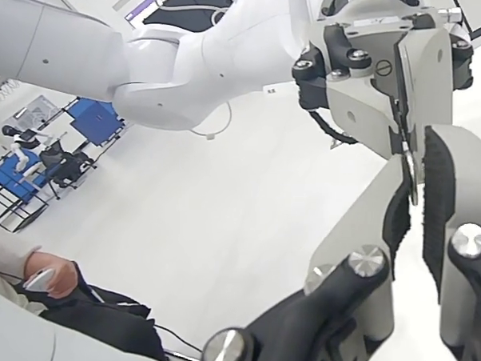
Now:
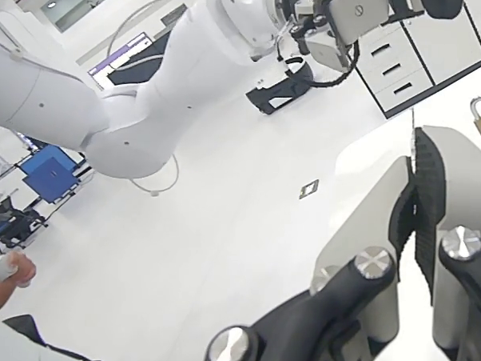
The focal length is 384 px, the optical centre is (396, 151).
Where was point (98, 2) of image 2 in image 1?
out of view
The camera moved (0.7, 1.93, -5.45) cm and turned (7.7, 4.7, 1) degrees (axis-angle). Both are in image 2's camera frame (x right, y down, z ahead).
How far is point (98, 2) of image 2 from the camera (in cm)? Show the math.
Match in image 1: out of view, so can't triangulate
Estimated depth ≈ 546.5 cm
